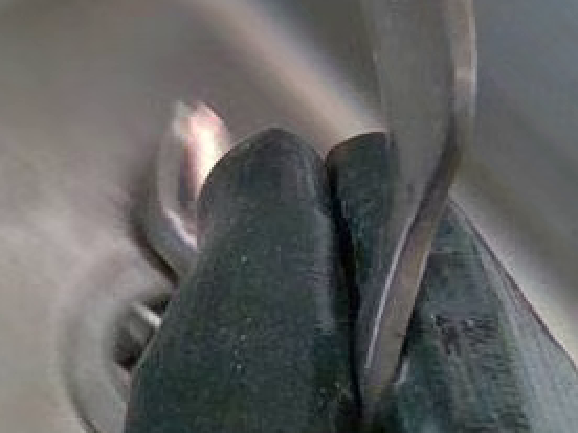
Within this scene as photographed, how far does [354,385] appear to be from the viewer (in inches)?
2.48

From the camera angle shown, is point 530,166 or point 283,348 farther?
point 530,166

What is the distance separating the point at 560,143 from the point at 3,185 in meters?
0.22

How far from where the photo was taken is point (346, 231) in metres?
0.07

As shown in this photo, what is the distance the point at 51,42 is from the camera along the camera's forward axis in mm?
340

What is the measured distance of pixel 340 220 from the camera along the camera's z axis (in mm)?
77

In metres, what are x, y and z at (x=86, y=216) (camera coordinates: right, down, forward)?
(-0.076, 0.000, 0.314)

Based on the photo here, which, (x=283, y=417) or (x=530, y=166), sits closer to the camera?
(x=283, y=417)

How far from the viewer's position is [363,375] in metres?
0.06

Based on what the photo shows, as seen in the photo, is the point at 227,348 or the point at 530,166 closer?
the point at 227,348

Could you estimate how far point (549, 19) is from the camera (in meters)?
0.31

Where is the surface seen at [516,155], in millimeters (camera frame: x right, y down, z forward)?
(94, -26, 353)

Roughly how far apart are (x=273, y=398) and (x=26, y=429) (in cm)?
23.6

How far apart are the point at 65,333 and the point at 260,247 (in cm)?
23.6

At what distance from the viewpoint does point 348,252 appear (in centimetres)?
7.2

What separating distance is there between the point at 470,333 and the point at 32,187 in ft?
0.89

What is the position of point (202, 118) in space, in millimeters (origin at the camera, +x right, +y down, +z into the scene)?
(-37, -42, 351)

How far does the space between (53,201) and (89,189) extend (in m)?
0.01

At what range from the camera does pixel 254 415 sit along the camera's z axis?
2.28 inches

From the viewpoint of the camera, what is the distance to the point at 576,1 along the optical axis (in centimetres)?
30.0
